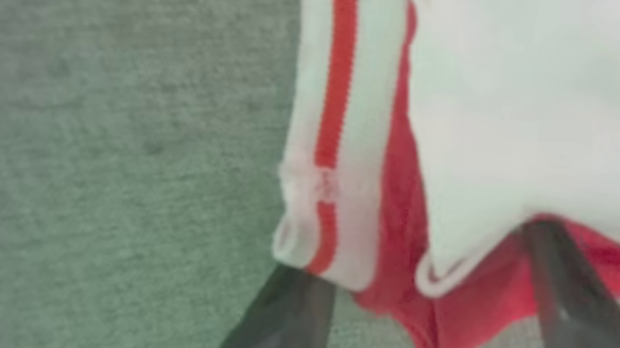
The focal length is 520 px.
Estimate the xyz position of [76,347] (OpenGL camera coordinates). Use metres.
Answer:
(-0.042, -0.033, -0.109)

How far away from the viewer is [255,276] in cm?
9.9

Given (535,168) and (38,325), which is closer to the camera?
(535,168)

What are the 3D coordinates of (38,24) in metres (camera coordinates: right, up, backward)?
(-0.038, 0.021, -0.084)

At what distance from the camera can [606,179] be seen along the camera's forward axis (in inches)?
3.03

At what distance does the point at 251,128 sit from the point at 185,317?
0.132ft

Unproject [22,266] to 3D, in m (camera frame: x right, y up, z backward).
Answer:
(-0.048, -0.016, -0.102)

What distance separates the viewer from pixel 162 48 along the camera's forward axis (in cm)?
8.4

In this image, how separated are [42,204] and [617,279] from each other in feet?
0.330

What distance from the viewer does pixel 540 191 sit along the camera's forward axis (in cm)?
7.9

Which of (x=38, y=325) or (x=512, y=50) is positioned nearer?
(x=512, y=50)

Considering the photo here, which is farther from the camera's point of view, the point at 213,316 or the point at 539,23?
the point at 213,316

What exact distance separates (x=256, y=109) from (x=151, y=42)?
1.7cm

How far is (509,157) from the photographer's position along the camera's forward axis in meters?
0.078

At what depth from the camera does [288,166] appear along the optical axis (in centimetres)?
8.8

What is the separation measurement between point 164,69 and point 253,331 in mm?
41

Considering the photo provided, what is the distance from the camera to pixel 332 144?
83 millimetres

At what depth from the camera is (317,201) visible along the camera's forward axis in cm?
8.7

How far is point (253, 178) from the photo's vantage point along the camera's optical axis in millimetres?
91

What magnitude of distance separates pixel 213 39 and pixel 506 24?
0.141 ft
